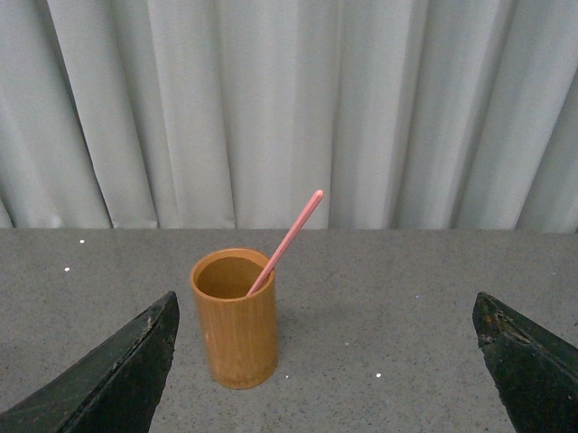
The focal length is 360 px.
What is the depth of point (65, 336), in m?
0.440
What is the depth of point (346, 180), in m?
0.638
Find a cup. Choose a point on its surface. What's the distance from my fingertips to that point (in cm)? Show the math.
Where the fingertips would meet: pixel (317, 301), depth ≈ 10.0 cm
Cup: pixel (237, 322), depth ≈ 32.9 cm
Forward = object depth - fingertip depth = 32.9 - 10.0 = 22.9 cm
Right of the fingertips ≈ -5.5 cm
Down from the fingertips ≈ 7.0 cm
Distance = √(forward² + right² + down²) = √(22.9² + (-5.5)² + 7.0²) = 24.6 cm
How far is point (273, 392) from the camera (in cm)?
37.7
